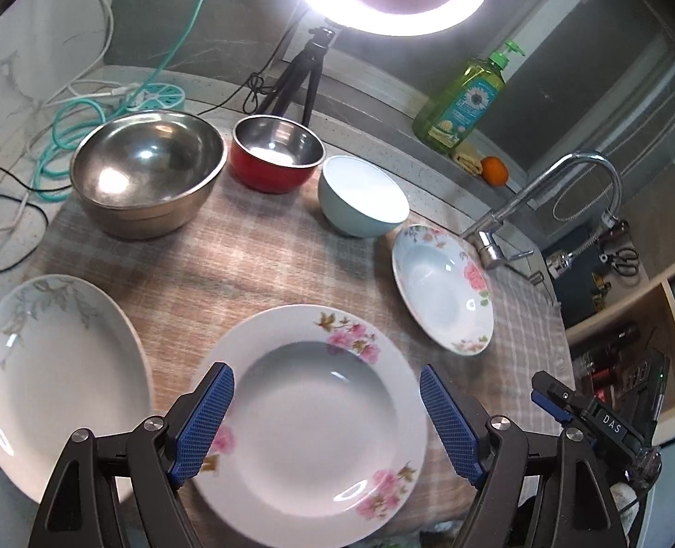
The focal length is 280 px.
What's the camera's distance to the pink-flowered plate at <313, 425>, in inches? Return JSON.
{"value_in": 8.1}

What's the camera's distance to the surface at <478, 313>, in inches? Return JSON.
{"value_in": 13.8}

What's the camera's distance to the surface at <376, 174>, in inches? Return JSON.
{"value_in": 13.3}

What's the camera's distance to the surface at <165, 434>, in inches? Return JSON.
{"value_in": 2.5}

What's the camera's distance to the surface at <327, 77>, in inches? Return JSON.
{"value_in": 18.7}

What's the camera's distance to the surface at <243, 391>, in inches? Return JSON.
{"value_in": 7.5}

